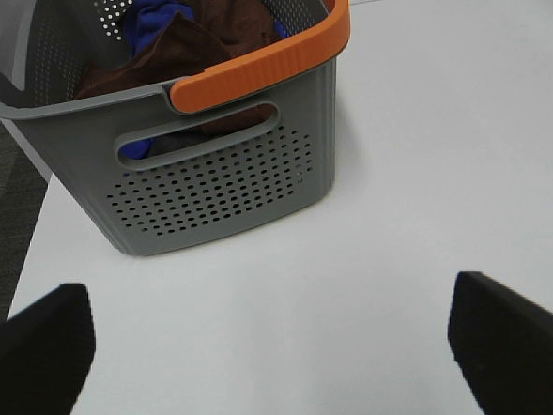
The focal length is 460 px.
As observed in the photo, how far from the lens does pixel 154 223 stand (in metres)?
0.398

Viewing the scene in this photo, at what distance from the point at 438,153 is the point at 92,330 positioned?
1.409ft

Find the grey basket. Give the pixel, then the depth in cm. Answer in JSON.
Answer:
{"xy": [214, 185], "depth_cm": 37.9}

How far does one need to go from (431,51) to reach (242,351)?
0.443 metres

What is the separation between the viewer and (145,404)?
1.184 ft

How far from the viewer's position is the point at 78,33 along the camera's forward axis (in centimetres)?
57.4

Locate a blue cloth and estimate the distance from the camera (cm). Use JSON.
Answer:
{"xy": [152, 16], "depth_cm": 58.5}

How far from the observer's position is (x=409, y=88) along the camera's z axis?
1.810ft

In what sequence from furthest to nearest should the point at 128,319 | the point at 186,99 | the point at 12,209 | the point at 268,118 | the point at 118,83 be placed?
the point at 12,209
the point at 118,83
the point at 128,319
the point at 268,118
the point at 186,99

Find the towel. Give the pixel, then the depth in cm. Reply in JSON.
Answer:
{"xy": [199, 36], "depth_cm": 47.2}

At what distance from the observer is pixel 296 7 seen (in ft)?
1.512

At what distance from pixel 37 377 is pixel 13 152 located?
1.767 metres

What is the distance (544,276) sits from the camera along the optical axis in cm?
38.5

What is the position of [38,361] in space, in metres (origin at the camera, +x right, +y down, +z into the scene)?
(-0.048, 0.031, 0.094)

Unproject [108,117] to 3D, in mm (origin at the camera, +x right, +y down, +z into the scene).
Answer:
(-110, -59, 299)

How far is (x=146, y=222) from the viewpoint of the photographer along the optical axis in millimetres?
395

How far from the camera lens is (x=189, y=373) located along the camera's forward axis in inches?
14.63

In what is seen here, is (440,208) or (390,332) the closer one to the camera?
(390,332)

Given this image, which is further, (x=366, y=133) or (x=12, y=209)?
(x=12, y=209)

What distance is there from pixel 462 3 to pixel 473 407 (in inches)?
21.52
